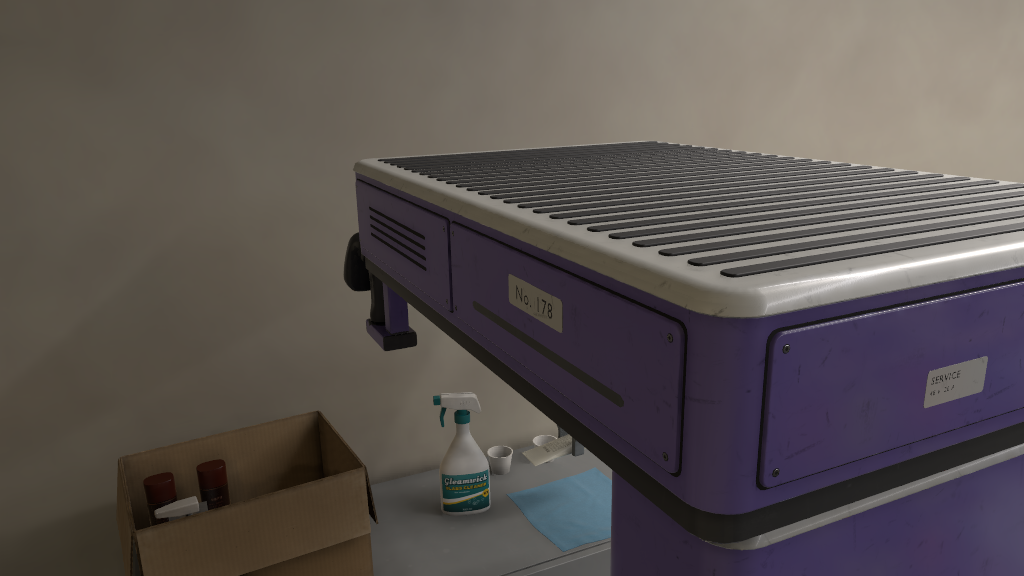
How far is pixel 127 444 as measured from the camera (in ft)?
4.88

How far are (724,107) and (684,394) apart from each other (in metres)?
1.65

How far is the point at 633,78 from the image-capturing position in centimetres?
178.3

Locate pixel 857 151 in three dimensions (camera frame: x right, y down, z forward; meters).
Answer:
(0.983, -0.388, 2.156)

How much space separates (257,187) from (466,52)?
513mm

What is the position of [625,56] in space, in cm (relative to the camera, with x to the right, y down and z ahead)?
(26.4, -53.8, 175.9)

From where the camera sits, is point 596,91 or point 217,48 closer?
point 217,48

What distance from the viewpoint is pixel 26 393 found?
1.39 m

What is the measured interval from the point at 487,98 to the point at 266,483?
3.040 feet

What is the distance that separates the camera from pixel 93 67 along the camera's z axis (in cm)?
131.3

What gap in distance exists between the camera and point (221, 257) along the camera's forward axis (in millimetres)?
1479

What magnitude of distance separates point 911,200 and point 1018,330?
0.17 m

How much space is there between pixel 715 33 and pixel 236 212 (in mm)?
1199

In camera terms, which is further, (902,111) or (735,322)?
(902,111)

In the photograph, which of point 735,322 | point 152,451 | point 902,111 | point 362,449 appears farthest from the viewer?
point 902,111

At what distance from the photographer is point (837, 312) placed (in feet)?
1.33

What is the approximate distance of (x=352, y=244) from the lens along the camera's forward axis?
1129 millimetres

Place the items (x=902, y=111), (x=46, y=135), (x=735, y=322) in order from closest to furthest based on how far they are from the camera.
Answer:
(x=735, y=322)
(x=46, y=135)
(x=902, y=111)

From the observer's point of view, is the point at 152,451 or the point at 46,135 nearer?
the point at 46,135

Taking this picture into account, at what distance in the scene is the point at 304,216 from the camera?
1.53 meters

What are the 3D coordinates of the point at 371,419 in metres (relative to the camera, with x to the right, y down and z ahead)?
(-0.315, 0.295, 1.700)

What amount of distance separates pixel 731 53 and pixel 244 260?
1260mm

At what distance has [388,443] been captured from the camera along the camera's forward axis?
5.686 ft
